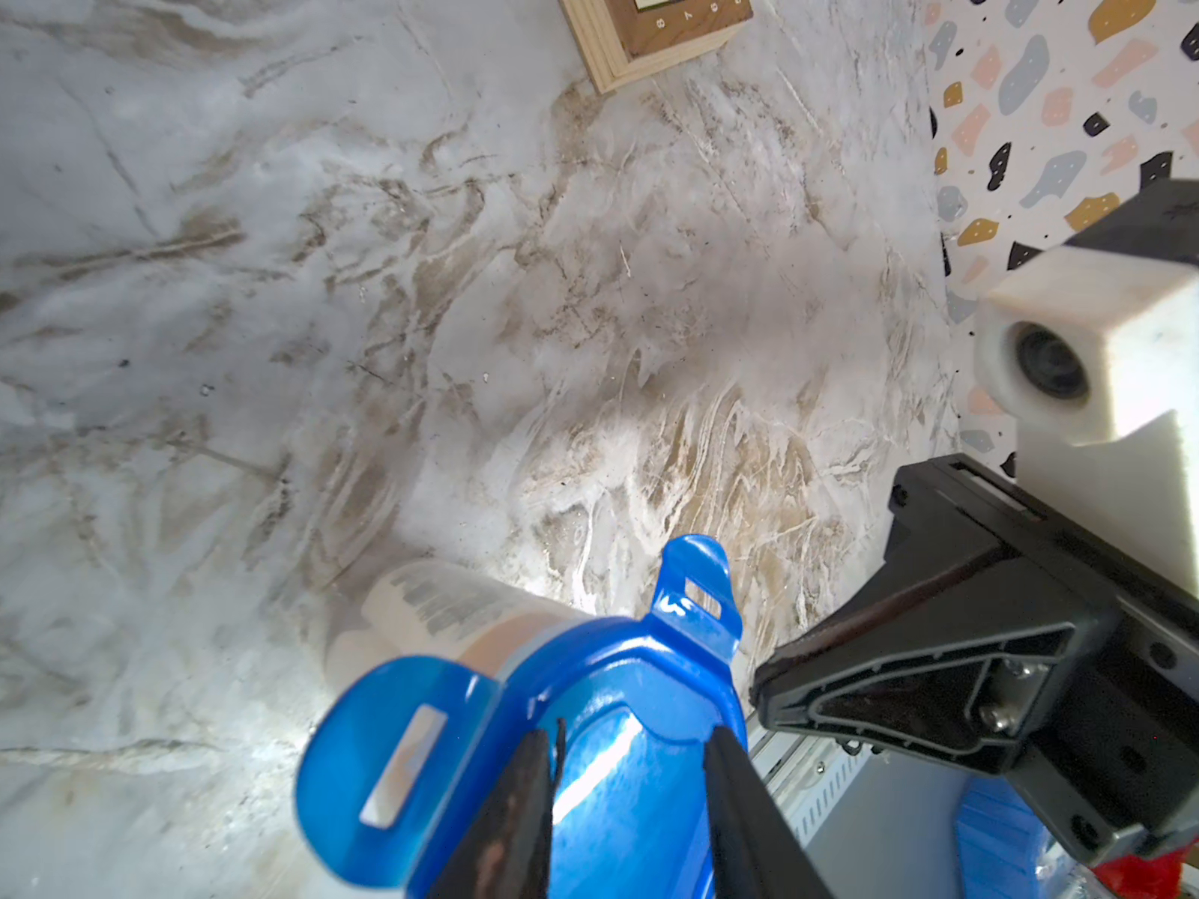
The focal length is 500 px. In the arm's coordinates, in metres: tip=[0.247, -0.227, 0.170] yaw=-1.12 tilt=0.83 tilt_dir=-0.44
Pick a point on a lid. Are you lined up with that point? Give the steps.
Lid: at (637, 685)
Spot straight below the gripper: (605, 736)
Error right in the picture ≈ 0.008 m
Error up in the picture ≈ 0.007 m
Picture right, in the arm's axes = (cos(yaw), sin(yaw)) = (cos(-1.12), sin(-1.12)) = (0.436, -0.900)
Picture up, in the arm's axes = (-sin(yaw), cos(yaw)) = (0.900, 0.436)
Move = error right × picture right + error up × picture up = 0.008 × (0.436, -0.900) + 0.007 × (0.900, 0.436) = (0.010, -0.004) m
Target = tip + move = (0.247, -0.227) + (0.010, -0.004) = (0.257, -0.231) m
Length of the move = √(0.010² + (-0.004)²) = 0.011 m
Lined up (within 0.02 m)? 0.011 < 0.02, so yes
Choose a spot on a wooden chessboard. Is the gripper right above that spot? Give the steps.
Wooden chessboard: at (632, 42)
Spot straight below the gripper: (605, 736)
Error right in the picture ≈ 0.101 m
Error up in the picture ≈ 0.254 m
Picture right, in the arm's axes = (cos(yaw), sin(yaw)) = (cos(-1.12), sin(-1.12)) = (0.436, -0.900)
Picture up, in the arm's axes = (-sin(yaw), cos(yaw)) = (0.900, 0.436)
Move = error right × picture right + error up × picture up = 0.101 × (0.436, -0.900) + 0.254 × (0.900, 0.436) = (0.273, 0.020) m
Target = tip + move = (0.247, -0.227) + (0.273, 0.020) = (0.520, -0.207) m
Length of the move = √(0.273² + 0.020²) = 0.274 m
Lined up (within 0.02 m)? 0.274 ≥ 0.02, so no
